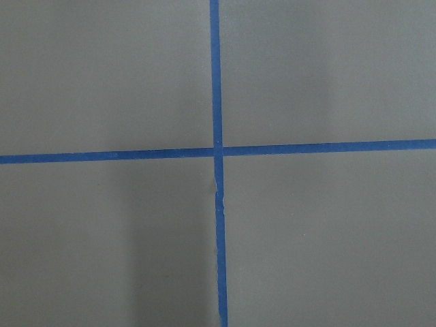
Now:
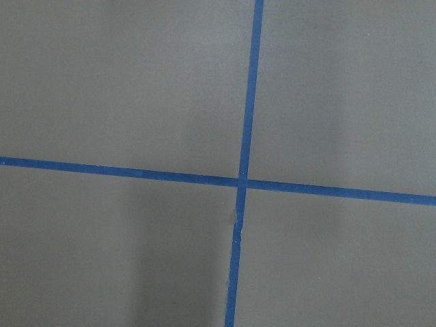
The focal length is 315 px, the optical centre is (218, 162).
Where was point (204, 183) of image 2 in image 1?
[180, 157]
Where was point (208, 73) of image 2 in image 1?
[170, 43]
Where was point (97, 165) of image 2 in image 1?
[72, 153]
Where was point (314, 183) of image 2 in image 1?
[290, 142]
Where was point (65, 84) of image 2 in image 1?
[26, 75]
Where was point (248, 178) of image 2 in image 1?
[223, 146]
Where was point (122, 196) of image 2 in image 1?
[101, 180]
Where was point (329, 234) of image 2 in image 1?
[310, 191]
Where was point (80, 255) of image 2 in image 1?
[69, 242]
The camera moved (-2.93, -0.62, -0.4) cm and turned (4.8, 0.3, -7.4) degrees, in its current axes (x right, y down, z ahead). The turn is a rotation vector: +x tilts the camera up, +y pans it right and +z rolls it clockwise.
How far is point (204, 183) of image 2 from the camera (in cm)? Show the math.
In image 1: (180, 157)
Lens distortion: small
Corrected for the turn = (180, 157) rotated by (-4.8, -0.3, 7.4) degrees = (178, 178)
Disparity in x = 178 − 204 = -26 px
Pixels from centre = 178 − 218 = -40 px
Depth = (focal length × move right − pixels from centre × move ahead) ÷ disparity = (315 × (-2.93) − (-40) × (-0.4)) ÷ (-26) = (-922.95 − 16) ÷ (-26) = -938.95 ÷ (-26) = 36.1 cm
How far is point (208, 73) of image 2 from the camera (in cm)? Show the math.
In image 1: (170, 43)
Lens distortion: small
Corrected for the turn = (170, 43) rotated by (-4.8, -0.3, 7.4) degrees = (183, 67)
Disparity in x = 183 − 208 = -25 px
Pixels from centre = 183 − 218 = -35 px
Depth = (focal length × move right − pixels from centre × move ahead) ÷ disparity = (315 × (-2.93) − (-35) × (-0.4)) ÷ (-25) = (-922.95 − 14) ÷ (-25) = -936.95 ÷ (-25) = 37.5 cm
